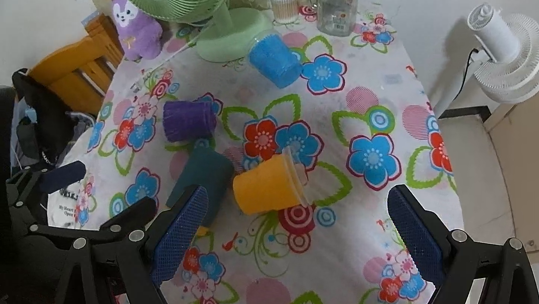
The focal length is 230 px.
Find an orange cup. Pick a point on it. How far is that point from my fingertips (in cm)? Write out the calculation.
Where the fingertips would meet: at (298, 186), depth ≈ 12.9 cm
Orange cup: at (267, 185), depth ≈ 24.3 cm
Forward = object depth − fingertip depth = 24.3 − 12.9 = 11.4 cm
Right of the fingertips ≈ -3.3 cm
Down from the fingertips ≈ 3.1 cm
Distance = √(forward² + right² + down²) = √(11.4² + (-3.3)² + 3.1²) = 12.3 cm
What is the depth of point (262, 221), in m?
0.282
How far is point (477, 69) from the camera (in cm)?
49.7
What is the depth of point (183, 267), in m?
0.250
